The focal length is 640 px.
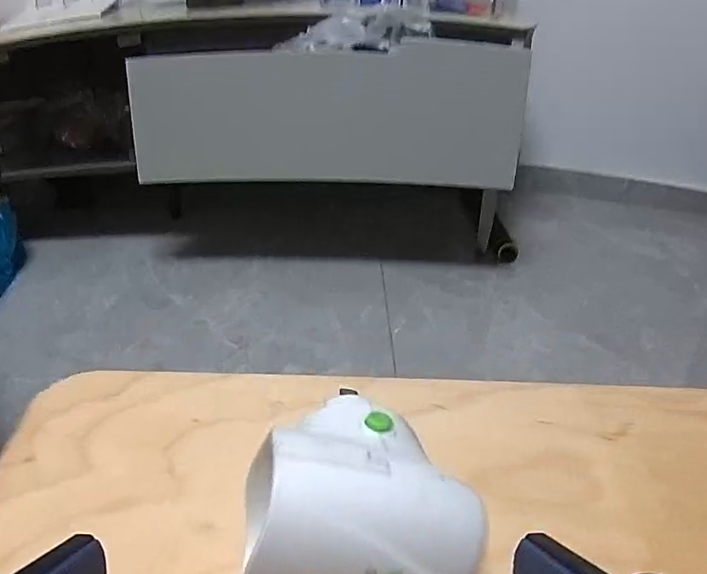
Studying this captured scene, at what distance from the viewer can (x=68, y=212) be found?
1.245m

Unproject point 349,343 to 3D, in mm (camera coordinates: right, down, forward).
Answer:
(-6, 81, 901)

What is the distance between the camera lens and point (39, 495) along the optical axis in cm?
18.0

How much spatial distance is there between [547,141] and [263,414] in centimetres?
132.2

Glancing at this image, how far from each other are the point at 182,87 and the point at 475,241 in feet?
1.990

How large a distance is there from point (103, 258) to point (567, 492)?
1041mm

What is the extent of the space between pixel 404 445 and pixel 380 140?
0.805 m

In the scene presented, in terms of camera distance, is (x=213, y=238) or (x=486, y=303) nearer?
(x=486, y=303)

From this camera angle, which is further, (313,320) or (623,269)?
(623,269)

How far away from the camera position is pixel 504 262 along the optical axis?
1139 mm

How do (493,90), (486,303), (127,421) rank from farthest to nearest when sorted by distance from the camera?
(486,303)
(493,90)
(127,421)

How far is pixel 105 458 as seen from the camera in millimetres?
196

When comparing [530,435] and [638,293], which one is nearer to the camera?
[530,435]

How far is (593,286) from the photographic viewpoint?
1.095 m

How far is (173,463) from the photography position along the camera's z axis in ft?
0.645

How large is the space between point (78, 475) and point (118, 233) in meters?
1.059

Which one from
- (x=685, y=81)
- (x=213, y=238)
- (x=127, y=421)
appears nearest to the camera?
(x=127, y=421)

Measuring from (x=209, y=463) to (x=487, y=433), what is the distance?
9.7cm

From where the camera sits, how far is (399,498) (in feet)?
0.427

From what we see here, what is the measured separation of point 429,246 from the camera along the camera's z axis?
3.797ft

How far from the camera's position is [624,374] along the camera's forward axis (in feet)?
2.895

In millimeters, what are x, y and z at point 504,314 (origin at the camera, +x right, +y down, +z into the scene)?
(240, 39, 996)

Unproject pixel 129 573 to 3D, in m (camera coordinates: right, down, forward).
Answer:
(-0.063, 0.079, 0.158)
